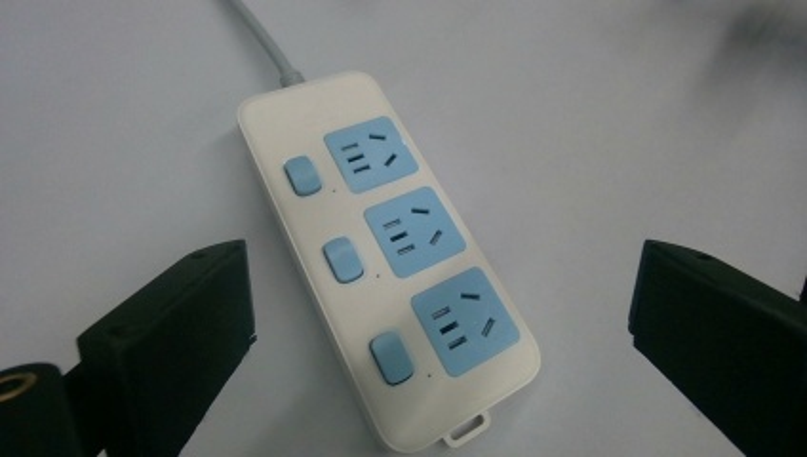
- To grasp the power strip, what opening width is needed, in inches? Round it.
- That'd be about 3 inches.
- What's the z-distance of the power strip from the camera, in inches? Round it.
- Around 7 inches.
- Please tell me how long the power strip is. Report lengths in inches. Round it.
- My estimate is 7 inches.
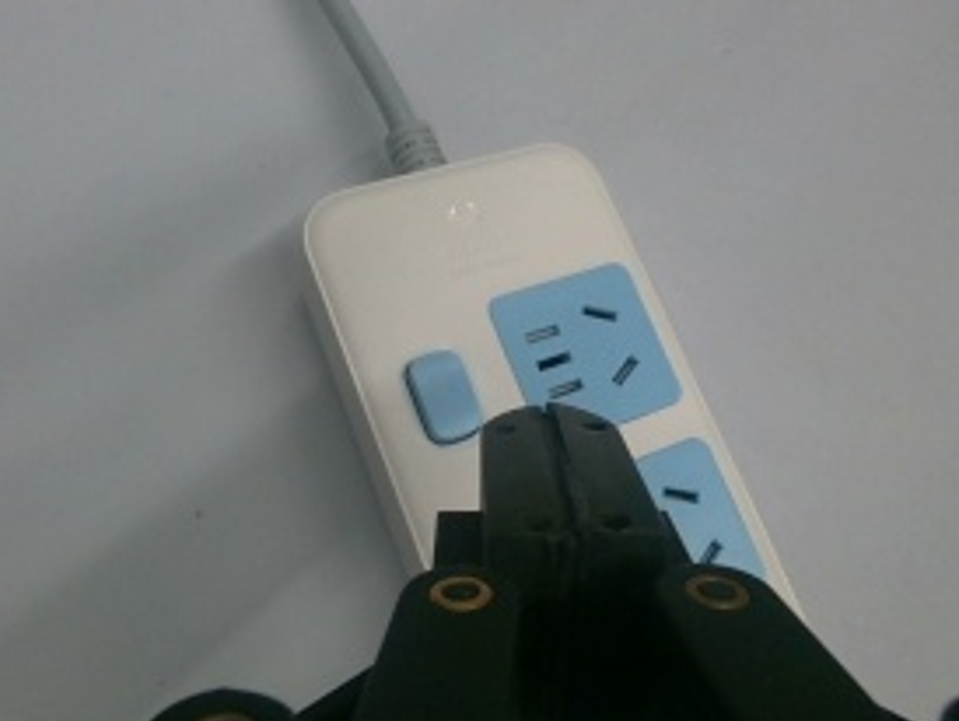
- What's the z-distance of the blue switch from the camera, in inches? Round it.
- Around 6 inches.
